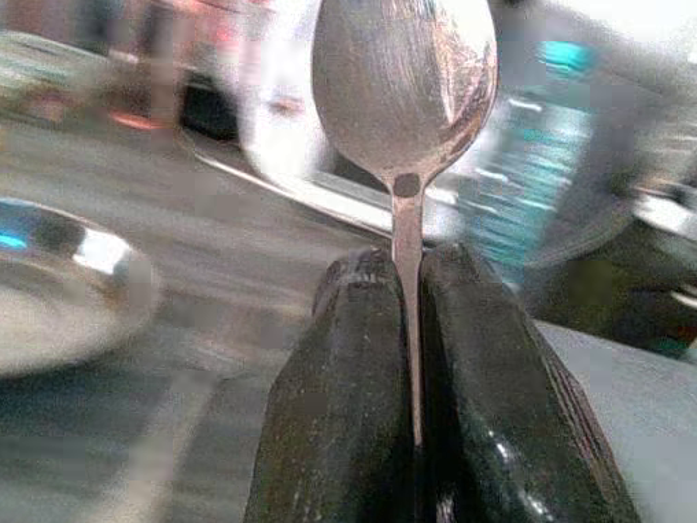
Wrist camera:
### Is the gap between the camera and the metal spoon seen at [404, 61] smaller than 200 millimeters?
yes

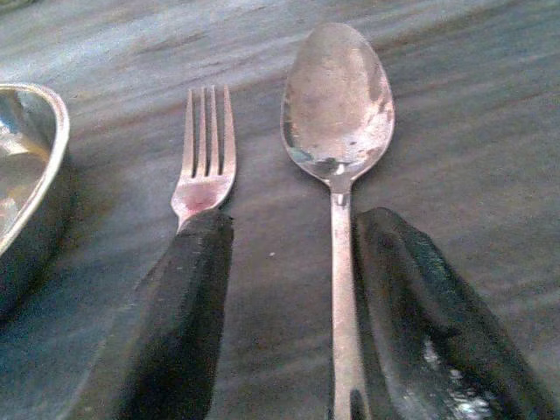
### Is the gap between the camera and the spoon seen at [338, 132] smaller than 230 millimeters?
yes

